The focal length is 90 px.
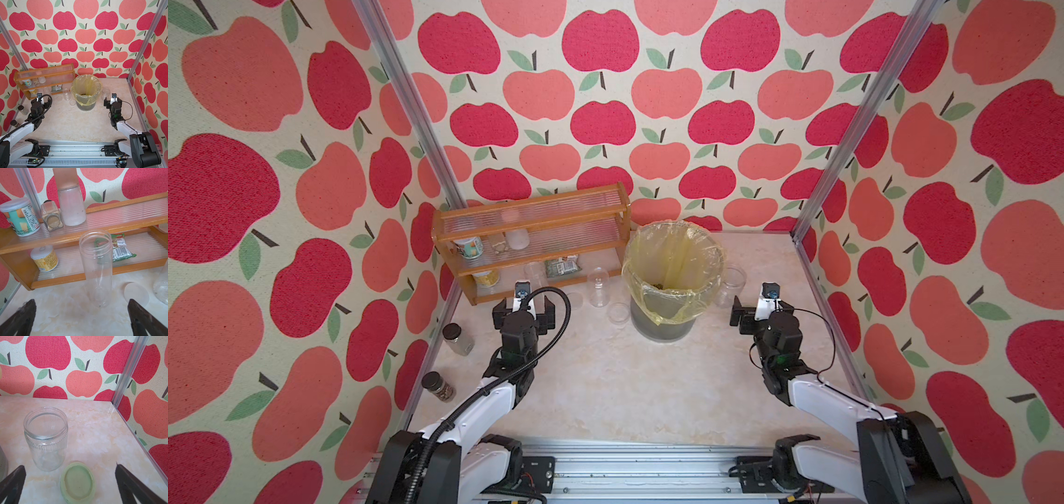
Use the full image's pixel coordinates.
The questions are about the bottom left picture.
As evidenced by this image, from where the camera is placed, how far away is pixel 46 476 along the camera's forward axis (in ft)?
0.70

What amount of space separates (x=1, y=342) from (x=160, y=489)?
0.67m

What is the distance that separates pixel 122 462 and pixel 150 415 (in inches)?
9.43

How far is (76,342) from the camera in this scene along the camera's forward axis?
38.3 centimetres

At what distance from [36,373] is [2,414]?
0.744 ft

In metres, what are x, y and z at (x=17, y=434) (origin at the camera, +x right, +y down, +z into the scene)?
(-0.215, 0.042, 0.272)

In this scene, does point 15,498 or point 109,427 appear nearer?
point 15,498

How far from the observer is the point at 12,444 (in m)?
0.24

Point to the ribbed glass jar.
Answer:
(46, 439)

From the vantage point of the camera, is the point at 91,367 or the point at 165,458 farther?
the point at 91,367

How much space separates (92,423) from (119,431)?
0.10 m

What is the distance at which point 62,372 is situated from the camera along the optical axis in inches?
17.22

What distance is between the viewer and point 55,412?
6.98 inches

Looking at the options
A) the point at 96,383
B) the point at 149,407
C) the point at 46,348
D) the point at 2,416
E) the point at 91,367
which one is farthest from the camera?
the point at 96,383

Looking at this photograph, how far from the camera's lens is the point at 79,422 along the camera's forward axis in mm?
370

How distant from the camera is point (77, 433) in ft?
1.08

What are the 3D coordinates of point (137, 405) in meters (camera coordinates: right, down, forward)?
(0.243, -0.066, 0.484)

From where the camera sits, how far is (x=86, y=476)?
0.23 m
